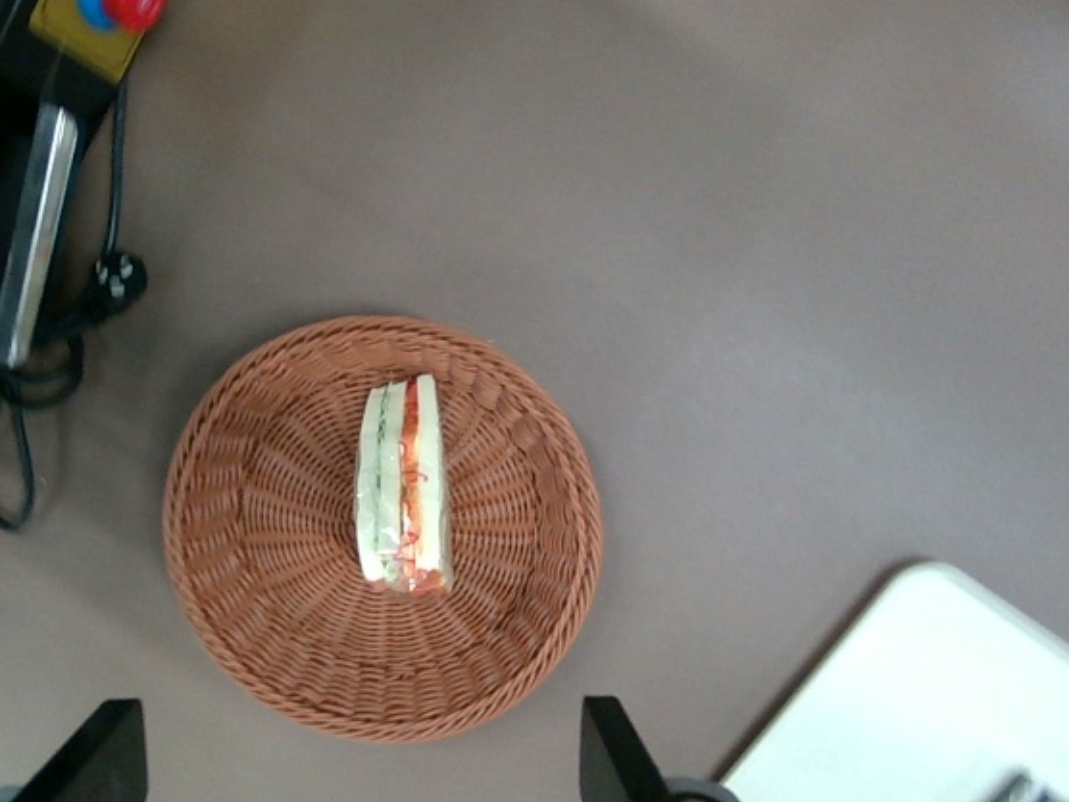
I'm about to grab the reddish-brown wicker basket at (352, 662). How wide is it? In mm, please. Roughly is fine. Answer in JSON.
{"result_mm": 292}
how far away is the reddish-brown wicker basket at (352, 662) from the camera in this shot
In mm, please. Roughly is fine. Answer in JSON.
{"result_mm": 555}
